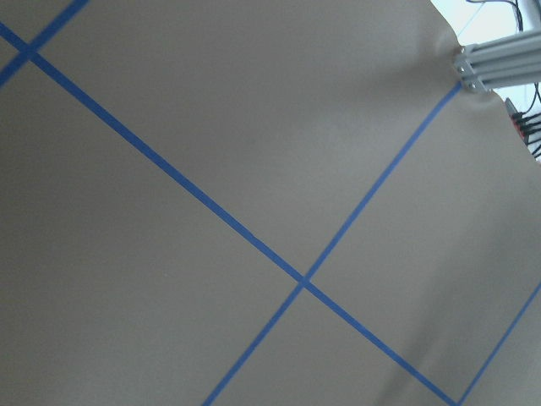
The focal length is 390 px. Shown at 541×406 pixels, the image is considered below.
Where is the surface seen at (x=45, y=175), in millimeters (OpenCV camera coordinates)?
(-222, -29, 386)

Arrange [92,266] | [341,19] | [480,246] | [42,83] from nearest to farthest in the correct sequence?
[42,83], [92,266], [341,19], [480,246]

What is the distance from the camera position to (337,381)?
561mm

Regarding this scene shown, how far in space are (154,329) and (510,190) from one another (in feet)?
1.881

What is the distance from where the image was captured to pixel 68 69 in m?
0.379

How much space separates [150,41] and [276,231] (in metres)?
0.254

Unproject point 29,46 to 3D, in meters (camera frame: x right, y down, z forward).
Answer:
(-0.225, -0.147, 0.364)

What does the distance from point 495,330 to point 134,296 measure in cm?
59.6

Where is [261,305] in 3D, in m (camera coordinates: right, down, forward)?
(-0.011, 0.128, 0.497)

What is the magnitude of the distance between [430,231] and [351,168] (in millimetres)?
171

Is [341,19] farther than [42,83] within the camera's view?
Yes

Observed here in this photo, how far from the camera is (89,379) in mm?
433

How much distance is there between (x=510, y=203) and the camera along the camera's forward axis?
633mm

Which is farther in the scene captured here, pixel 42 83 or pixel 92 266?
pixel 92 266

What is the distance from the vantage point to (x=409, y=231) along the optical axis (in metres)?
0.565

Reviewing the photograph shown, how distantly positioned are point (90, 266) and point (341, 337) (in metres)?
0.342

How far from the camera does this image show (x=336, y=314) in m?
0.541

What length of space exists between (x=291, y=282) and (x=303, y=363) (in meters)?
0.119

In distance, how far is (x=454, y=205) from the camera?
589mm

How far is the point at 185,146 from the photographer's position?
0.431 metres

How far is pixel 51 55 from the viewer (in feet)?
1.220

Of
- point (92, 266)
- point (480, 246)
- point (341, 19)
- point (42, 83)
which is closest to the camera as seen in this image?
point (42, 83)
